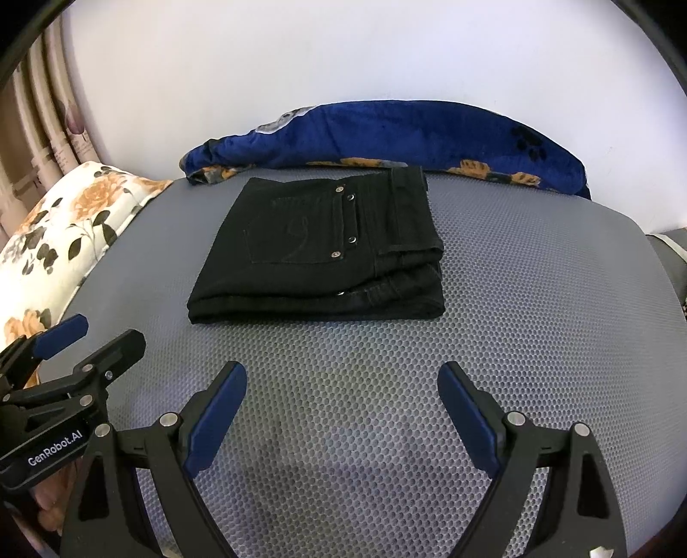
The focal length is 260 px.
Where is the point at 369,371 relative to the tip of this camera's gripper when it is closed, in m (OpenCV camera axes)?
(0.024, 0.033, 0.090)

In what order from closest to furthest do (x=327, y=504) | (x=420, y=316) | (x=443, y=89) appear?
1. (x=327, y=504)
2. (x=420, y=316)
3. (x=443, y=89)

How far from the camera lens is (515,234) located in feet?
1.017

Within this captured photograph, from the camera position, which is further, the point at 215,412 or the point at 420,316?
the point at 420,316

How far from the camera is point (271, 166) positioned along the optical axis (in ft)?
1.678

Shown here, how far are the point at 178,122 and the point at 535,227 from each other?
0.868m

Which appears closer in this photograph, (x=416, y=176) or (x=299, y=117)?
(x=416, y=176)

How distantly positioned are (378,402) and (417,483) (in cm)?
7.6

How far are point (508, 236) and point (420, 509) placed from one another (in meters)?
0.339

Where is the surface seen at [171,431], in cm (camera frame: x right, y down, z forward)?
(-5.4, 4.5, 6.2)

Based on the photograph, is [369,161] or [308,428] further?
[369,161]

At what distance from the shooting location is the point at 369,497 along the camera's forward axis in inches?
5.92

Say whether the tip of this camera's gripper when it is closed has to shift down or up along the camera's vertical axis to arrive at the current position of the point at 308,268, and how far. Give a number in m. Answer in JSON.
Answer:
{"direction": "up", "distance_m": 0.060}

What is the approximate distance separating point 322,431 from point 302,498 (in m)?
0.059

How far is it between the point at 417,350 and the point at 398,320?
36 millimetres

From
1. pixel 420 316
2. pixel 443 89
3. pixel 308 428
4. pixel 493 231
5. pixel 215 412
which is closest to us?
pixel 215 412

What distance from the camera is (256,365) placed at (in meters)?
0.232

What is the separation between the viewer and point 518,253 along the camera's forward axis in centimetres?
28.8

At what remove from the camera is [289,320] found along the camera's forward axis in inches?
10.18

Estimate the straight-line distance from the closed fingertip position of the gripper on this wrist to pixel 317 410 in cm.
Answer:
9.6

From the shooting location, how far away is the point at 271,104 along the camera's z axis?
1.596 feet

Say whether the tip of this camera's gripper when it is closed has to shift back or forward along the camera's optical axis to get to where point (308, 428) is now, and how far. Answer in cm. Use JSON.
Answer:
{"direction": "forward", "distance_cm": 6.2}

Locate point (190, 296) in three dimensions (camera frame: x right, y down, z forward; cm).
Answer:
(-17.4, 0.7, 27.2)

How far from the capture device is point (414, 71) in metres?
0.382

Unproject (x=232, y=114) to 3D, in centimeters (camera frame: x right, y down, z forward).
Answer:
(-26.9, -43.8, 51.1)

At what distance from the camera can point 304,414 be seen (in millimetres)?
199

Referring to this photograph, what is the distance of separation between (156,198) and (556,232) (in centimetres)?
86.4
